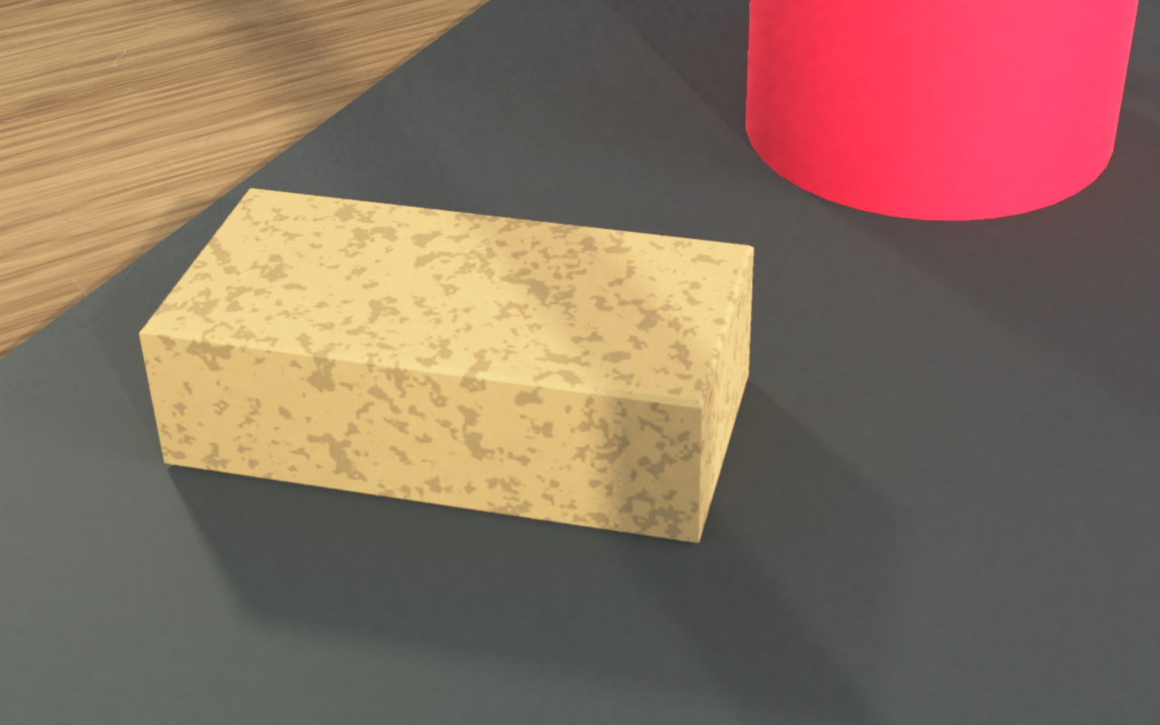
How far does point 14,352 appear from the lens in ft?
1.12

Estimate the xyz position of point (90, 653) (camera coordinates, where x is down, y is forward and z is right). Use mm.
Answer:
(44, 278, -74)

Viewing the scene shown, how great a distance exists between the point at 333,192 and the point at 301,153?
19mm

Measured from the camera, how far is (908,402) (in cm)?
32.4

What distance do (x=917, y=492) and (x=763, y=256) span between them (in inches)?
2.96

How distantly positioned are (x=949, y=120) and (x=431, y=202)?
0.11 metres

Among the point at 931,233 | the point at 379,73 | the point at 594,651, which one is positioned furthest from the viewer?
the point at 379,73

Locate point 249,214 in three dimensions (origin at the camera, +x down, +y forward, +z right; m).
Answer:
(-0.026, 0.325, -0.058)

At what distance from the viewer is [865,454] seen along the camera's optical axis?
312 millimetres

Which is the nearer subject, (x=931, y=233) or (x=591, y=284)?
(x=591, y=284)

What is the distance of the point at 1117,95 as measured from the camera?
0.38 metres

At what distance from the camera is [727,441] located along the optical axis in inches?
12.32

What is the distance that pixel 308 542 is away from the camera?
297 millimetres

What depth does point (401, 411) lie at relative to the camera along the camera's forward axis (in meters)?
0.29

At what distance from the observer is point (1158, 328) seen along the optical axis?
341mm

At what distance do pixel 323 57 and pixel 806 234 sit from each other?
0.14 meters

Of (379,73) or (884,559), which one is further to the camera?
(379,73)

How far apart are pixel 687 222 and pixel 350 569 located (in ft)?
0.39

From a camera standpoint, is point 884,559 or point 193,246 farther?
point 193,246

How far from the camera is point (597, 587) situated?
0.29 m

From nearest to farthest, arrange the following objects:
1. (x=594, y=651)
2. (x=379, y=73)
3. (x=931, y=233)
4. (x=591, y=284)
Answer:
(x=594, y=651), (x=591, y=284), (x=931, y=233), (x=379, y=73)

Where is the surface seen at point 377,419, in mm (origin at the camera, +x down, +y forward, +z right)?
(9, 295, -32)

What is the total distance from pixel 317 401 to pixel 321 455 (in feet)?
0.04
